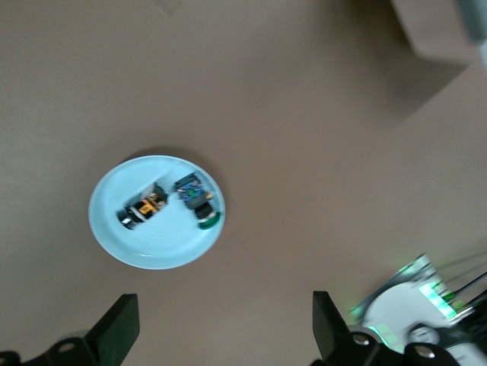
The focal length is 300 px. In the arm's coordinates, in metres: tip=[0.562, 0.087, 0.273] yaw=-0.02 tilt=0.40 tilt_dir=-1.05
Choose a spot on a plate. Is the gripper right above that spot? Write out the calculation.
Plate: pixel (170, 240)
Where the gripper would land: (195, 149)
Gap right in the picture ≈ -0.053 m
Gap up in the picture ≈ -0.144 m
Picture right, in the arm's axes = (cos(yaw), sin(yaw)) = (cos(-0.02), sin(-0.02)) = (1.000, -0.020)
Picture up, in the arm's axes = (-sin(yaw), cos(yaw)) = (0.020, 1.000)
Move = gap right * picture right + gap up * picture up = -0.053 * (1.000, -0.020) + (-0.144) * (0.020, 1.000) = (-0.056, -0.143) m
Goal = tip + move = (0.562, 0.087) + (-0.056, -0.143) = (0.506, -0.056) m
Distance to move = sqrt((-0.056)^2 + (-0.143)^2) = 0.154 m
Lined up (within 0.02 m)? 0.154 >= 0.02, so no
